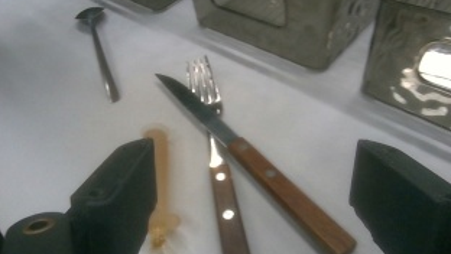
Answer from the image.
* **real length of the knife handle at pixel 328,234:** 4 in
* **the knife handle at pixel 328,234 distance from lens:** 7 in
